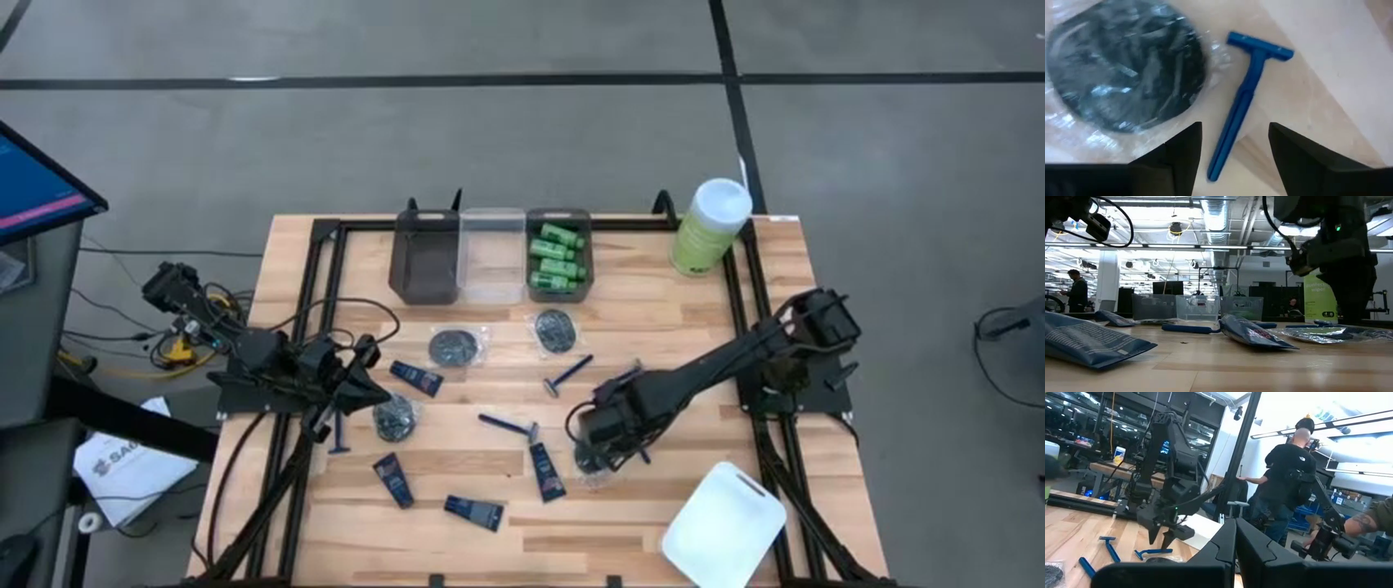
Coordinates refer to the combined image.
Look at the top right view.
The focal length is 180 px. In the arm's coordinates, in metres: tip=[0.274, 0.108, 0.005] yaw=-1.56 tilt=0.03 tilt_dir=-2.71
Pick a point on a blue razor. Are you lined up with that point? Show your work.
Blue razor: at (1247, 98)
Spot straight below the gripper: (1235, 122)
Error right in the image ≈ 0.007 m
Error up in the image ≈ 0.017 m
Image right, in the arm's axes = (cos(yaw), sin(yaw)) = (cos(-1.56), sin(-1.56)) = (0.011, -1.000)
Image up, in the arm's axes = (-sin(yaw), cos(yaw)) = (1.000, 0.011)
Move = error right × image right + error up × image up = 0.007 × (0.011, -1.000) + 0.017 × (1.000, 0.011) = (0.017, -0.007) m
New position = tip + move = (0.274, 0.108) + (0.017, -0.007) = (0.291, 0.101) m
Distance to move = √(0.017² + (-0.007)²) = 0.018 m
Lined up (within 0.02 m)? 0.018 < 0.02, so yes
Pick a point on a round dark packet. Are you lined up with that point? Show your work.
Round dark packet: at (1126, 68)
Spot straight below the gripper: (1235, 122)
Error right in the image ≈ -0.069 m
Error up in the image ≈ 0.035 m
Image right, in the arm's axes = (cos(yaw), sin(yaw)) = (cos(-1.56), sin(-1.56)) = (0.011, -1.000)
Image up, in the arm's axes = (-sin(yaw), cos(yaw)) = (1.000, 0.011)
Move = error right × image right + error up × image up = -0.069 × (0.011, -1.000) + 0.035 × (1.000, 0.011) = (0.034, 0.069) m
New position = tip + move = (0.274, 0.108) + (0.034, 0.069) = (0.308, 0.177) m
Distance to move = √(0.034² + 0.069²) = 0.077 m
Lined up (within 0.02 m)? 0.077 ≥ 0.02, so no
